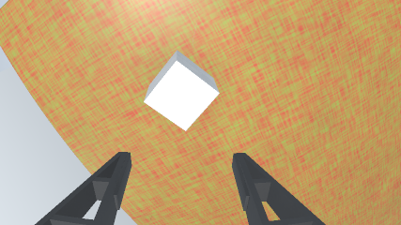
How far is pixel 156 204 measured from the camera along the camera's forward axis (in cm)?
32.0

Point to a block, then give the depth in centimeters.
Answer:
[181, 91], 21.1 centimeters

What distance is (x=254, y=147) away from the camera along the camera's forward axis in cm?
29.3

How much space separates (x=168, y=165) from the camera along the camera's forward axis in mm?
294

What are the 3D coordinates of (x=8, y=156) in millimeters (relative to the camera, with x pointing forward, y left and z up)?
(532, 476, -121)

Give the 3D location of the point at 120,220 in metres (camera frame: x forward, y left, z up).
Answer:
(0.875, 0.284, -0.399)

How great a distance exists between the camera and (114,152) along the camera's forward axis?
0.283 meters

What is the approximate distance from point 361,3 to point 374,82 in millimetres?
97

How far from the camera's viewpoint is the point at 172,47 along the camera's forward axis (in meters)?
0.239

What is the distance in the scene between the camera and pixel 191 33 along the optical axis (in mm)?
235

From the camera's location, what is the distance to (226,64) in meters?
0.250

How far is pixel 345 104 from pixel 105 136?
276 mm

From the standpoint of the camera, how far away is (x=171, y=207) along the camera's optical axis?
32.4 centimetres
